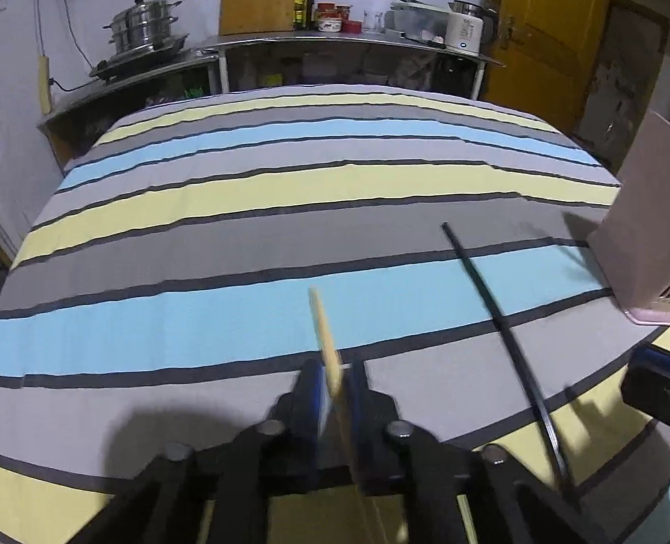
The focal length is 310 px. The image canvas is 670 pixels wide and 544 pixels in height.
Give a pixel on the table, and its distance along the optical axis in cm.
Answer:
(242, 240), 17.2 cm

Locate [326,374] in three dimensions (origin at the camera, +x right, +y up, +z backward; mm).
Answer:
(-4, -42, -121)

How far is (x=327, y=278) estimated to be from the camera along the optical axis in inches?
6.19

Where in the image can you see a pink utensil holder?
[660, 244]

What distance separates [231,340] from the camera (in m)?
0.131

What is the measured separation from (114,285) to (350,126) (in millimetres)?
251

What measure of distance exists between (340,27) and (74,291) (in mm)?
1372

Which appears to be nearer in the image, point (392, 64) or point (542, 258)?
point (542, 258)

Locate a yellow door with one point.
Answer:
(550, 16)

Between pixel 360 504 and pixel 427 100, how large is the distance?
464 mm

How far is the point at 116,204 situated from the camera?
0.193 metres

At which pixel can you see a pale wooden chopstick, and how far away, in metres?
(324, 328), 0.136 metres

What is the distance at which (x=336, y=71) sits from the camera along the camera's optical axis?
118.1 cm

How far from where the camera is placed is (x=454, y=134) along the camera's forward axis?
29.6 centimetres

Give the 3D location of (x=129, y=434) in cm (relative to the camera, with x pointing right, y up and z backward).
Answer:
(-8.9, -6.9, -9.6)

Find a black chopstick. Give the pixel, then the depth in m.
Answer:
(486, 300), 0.152 m

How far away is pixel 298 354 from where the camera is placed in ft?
0.423

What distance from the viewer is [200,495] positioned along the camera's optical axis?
53 millimetres

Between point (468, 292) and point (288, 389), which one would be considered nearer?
point (288, 389)

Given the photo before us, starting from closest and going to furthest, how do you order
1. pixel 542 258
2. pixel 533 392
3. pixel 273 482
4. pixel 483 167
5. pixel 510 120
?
pixel 273 482 → pixel 533 392 → pixel 542 258 → pixel 483 167 → pixel 510 120

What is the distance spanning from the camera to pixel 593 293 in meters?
0.160

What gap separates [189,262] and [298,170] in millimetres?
110

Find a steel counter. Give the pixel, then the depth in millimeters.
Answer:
(341, 36), 875 millimeters
